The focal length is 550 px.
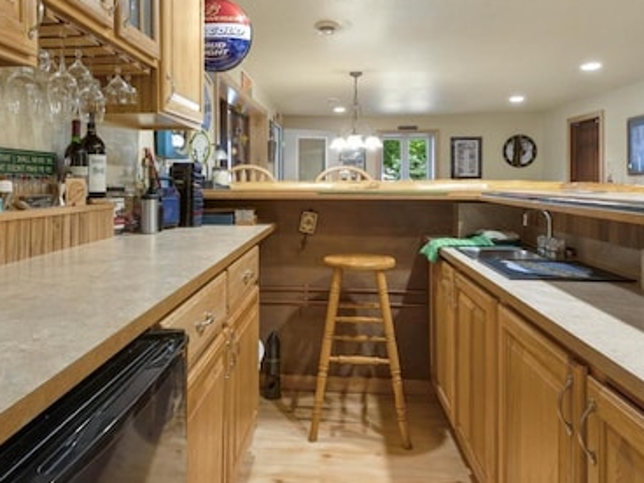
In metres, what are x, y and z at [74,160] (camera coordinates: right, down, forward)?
(-0.87, -0.29, 1.86)

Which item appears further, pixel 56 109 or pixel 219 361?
pixel 56 109

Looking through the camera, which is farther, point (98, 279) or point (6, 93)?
point (6, 93)

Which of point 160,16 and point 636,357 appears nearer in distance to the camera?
point 636,357

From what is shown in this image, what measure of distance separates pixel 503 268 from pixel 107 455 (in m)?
1.55

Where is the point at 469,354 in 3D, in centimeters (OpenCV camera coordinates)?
(54, 41, 207)

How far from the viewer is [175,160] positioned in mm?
3214

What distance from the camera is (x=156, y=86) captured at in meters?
2.02

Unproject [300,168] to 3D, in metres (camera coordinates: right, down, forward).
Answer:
(-0.42, -1.35, 10.08)

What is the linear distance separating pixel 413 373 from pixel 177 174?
1694mm

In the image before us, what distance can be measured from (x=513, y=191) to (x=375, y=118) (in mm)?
7814

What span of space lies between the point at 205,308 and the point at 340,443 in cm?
139

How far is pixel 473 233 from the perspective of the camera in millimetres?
2937

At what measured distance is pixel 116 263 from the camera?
1.41 meters

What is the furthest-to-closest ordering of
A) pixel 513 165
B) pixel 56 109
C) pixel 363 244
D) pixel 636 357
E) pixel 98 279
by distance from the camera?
pixel 513 165 → pixel 363 244 → pixel 56 109 → pixel 98 279 → pixel 636 357

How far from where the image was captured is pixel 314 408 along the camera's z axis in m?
2.63

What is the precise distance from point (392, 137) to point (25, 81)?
919 centimetres

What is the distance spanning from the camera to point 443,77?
6.78 m

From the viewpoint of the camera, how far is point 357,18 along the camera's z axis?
4321 millimetres

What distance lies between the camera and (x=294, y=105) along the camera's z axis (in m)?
8.78

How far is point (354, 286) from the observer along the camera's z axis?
3.12 metres

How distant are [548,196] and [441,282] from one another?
0.78 metres

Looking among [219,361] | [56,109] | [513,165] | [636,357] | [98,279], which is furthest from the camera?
[513,165]
